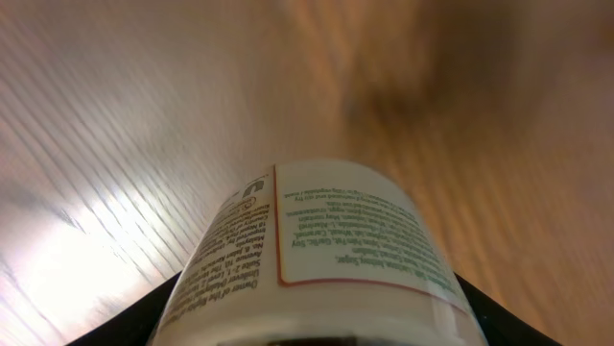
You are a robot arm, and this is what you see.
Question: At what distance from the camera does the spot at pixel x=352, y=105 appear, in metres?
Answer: 0.211 metres.

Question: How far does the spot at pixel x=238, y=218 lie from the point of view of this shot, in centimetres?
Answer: 7.5 centimetres.

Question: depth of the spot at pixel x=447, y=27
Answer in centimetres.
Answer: 20.5 centimetres.

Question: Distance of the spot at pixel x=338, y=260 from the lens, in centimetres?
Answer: 5.7 centimetres.

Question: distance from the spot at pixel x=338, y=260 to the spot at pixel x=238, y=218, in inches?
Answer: 1.1 inches.

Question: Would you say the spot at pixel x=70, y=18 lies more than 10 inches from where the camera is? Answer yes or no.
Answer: No.

